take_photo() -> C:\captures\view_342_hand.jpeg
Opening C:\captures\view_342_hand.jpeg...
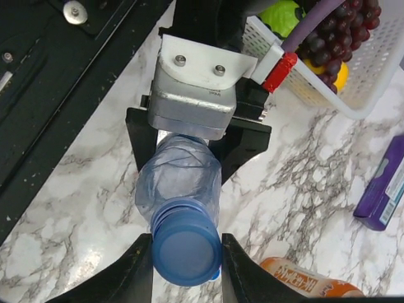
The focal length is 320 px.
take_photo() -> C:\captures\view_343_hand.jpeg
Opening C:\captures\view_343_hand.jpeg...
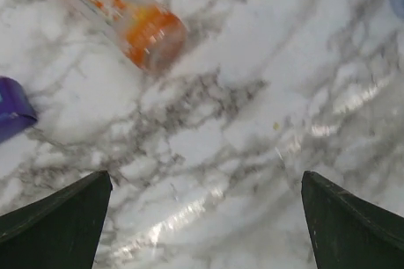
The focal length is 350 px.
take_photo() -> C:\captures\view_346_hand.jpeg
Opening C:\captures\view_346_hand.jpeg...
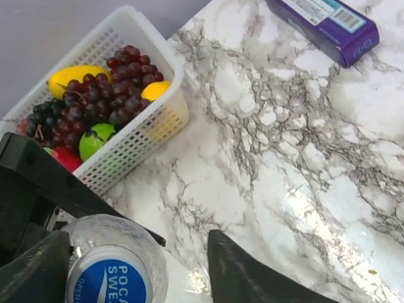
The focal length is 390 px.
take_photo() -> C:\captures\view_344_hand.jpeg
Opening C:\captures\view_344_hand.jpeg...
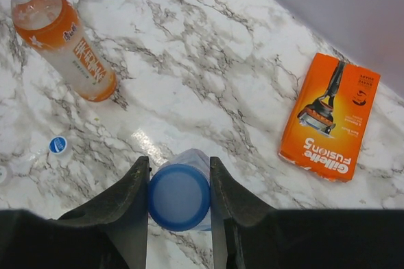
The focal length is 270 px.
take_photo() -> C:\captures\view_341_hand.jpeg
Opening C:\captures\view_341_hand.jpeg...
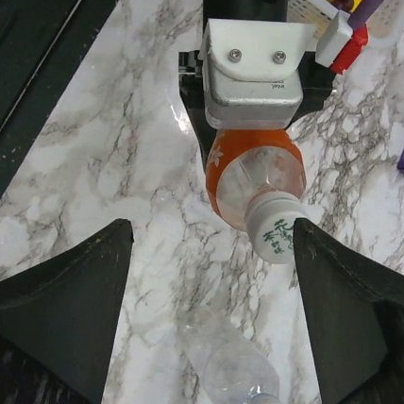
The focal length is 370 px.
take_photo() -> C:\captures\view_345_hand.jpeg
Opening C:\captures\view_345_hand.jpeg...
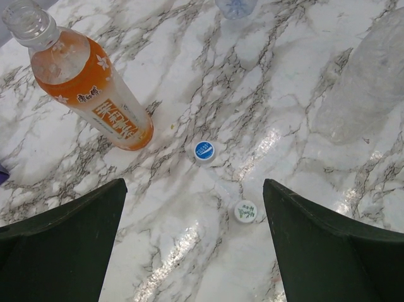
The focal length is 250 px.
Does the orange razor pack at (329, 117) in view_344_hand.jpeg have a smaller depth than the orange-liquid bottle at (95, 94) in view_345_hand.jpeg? no
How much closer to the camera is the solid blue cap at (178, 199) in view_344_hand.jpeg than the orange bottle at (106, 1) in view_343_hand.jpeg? 21.4 cm
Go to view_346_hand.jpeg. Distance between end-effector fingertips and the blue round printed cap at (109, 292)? 2.6 cm
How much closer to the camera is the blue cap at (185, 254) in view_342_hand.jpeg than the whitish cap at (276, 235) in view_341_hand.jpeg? 3.0 cm
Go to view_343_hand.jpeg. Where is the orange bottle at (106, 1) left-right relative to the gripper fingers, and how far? left by 10.3 cm
